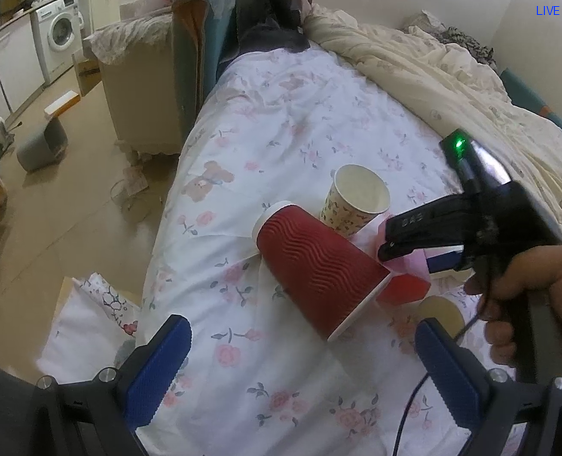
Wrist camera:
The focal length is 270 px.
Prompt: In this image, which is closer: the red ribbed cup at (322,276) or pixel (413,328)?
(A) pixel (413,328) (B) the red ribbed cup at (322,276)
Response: B

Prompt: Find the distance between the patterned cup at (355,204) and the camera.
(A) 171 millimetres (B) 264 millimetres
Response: B

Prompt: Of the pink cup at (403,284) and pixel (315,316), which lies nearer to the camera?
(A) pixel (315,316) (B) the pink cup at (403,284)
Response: A

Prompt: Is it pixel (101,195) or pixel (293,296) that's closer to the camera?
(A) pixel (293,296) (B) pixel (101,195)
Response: A

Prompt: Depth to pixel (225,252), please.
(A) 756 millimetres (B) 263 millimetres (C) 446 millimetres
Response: B

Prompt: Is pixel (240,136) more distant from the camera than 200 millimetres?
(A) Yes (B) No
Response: A

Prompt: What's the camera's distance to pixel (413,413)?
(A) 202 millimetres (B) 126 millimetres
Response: A

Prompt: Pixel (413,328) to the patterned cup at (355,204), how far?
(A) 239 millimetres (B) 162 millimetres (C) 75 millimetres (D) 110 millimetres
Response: B

